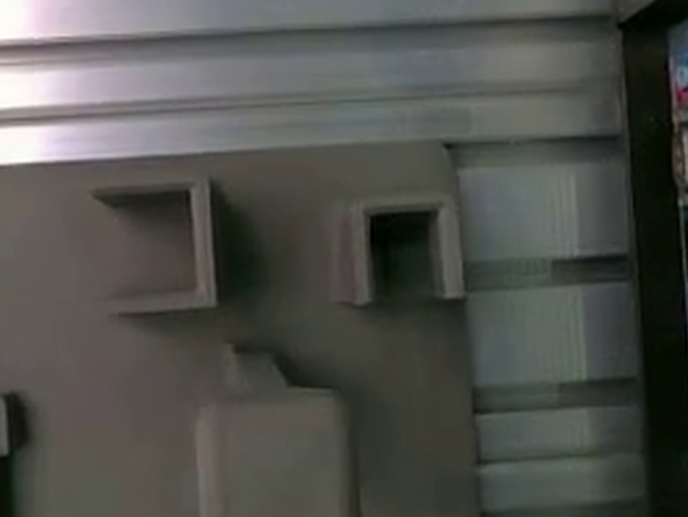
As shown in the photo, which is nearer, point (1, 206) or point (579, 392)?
point (1, 206)

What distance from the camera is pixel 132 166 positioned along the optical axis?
32.6cm

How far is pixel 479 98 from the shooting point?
0.342m

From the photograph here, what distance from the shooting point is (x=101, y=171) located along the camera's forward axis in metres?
0.322

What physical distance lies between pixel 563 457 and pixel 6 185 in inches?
7.80

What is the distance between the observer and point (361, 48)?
1.109ft

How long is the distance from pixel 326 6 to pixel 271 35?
0.066 feet

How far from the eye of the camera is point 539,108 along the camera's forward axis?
344 millimetres

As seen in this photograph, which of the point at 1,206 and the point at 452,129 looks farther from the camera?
the point at 452,129

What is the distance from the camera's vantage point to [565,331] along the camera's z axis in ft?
1.132

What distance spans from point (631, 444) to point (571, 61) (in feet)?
0.413

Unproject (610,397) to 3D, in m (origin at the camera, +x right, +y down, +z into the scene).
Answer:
(0.085, 0.045, 0.347)

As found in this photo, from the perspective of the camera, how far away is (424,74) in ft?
1.116

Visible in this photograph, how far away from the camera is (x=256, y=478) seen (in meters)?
0.187

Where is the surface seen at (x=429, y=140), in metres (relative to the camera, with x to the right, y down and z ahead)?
(0.027, -0.038, 0.340)

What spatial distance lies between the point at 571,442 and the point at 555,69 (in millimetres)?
121

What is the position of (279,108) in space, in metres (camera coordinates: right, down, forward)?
(-0.021, -0.048, 0.335)

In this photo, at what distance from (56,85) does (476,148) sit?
13.7 centimetres

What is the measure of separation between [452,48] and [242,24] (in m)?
0.069

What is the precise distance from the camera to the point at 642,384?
0.332 m
